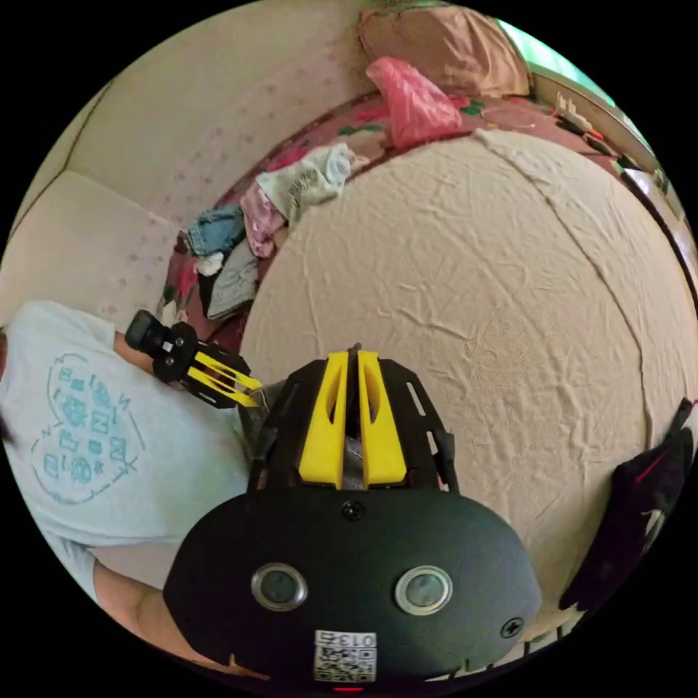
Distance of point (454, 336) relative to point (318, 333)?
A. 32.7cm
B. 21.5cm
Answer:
B.
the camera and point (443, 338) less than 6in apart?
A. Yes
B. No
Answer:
B.
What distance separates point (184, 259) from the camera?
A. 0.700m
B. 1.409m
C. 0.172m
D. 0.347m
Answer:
B.
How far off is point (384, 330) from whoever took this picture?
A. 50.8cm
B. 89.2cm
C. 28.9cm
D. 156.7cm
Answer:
C.
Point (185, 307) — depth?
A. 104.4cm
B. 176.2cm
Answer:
A.
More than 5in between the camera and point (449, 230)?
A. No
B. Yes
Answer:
B.
